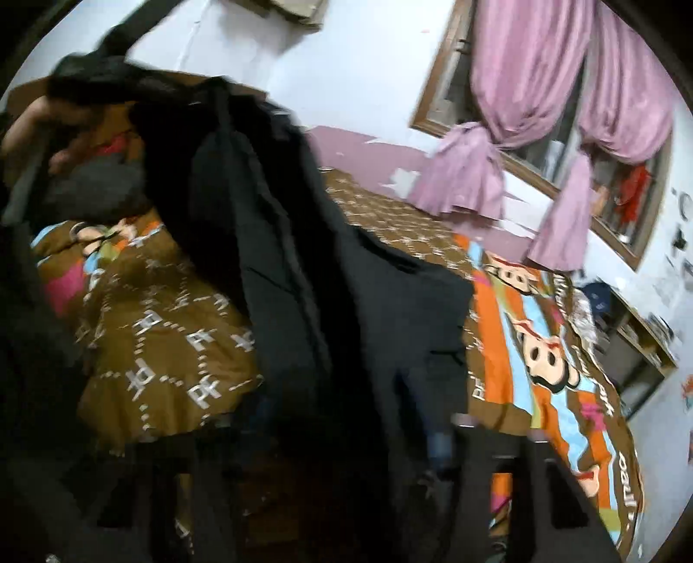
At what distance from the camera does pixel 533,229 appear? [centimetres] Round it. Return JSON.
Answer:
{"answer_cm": 114}
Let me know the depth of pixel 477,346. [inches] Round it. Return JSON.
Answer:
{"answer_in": 17}
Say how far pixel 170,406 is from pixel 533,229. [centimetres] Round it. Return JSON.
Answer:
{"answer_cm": 160}
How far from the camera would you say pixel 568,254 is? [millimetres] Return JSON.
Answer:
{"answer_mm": 1038}
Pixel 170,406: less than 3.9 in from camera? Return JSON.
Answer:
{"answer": false}
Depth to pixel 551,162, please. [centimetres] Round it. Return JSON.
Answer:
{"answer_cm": 100}
